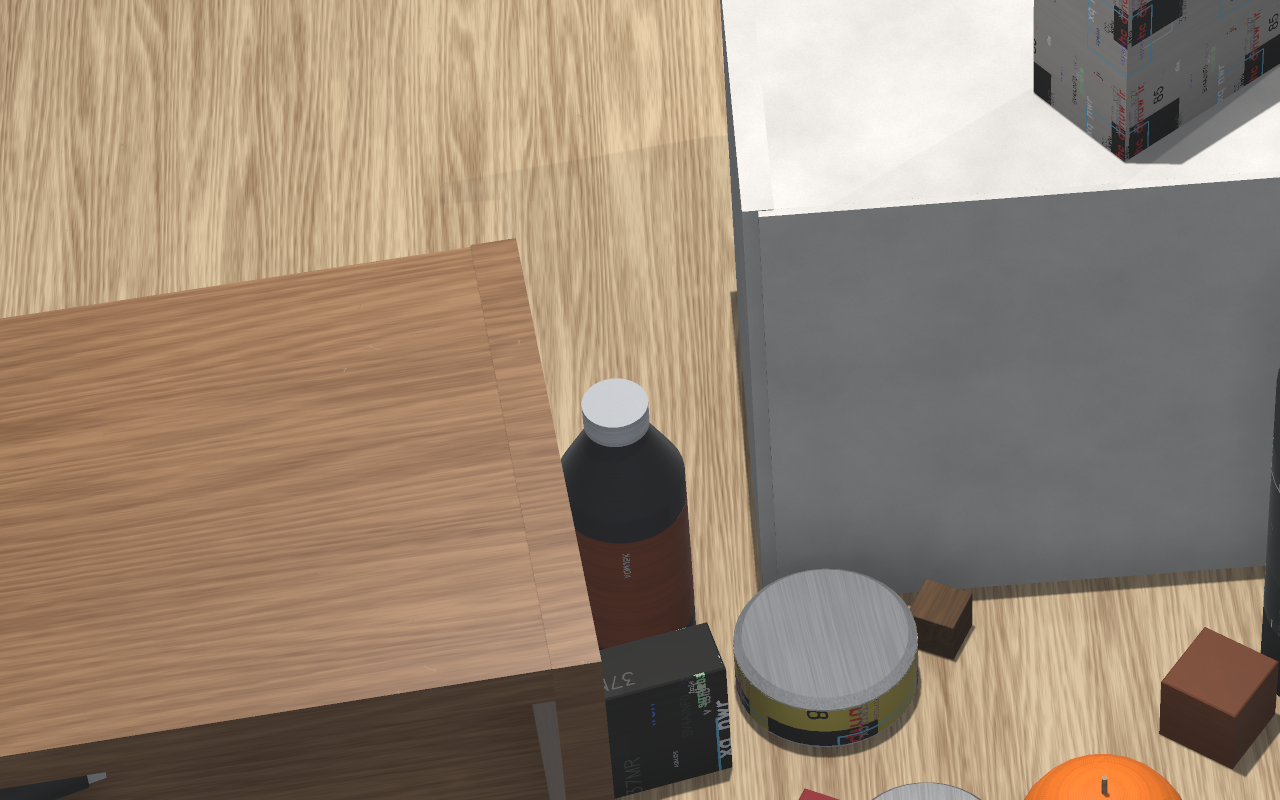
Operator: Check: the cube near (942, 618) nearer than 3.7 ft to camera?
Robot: no
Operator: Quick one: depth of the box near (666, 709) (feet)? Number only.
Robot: 7.2
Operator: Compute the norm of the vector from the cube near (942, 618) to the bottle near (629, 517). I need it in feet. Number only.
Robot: 0.5
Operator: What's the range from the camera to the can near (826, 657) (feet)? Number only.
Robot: 7.4
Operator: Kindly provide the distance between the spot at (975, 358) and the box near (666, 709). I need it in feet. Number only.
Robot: 0.7
